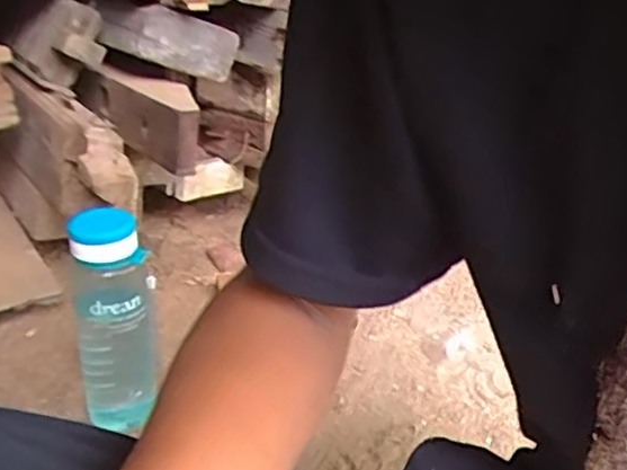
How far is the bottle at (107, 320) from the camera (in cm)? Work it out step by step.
Edge pixels: (107, 207), (124, 434)
Real span ≈ 24.0 cm
Apparent span = √((124 − 107)² + (434 − 207)²) = 228 px
Focal length ≈ 710 px
Depth = focal length × real span ÷ apparent span = 710 × 24.0 ÷ 228 = 74.7 cm
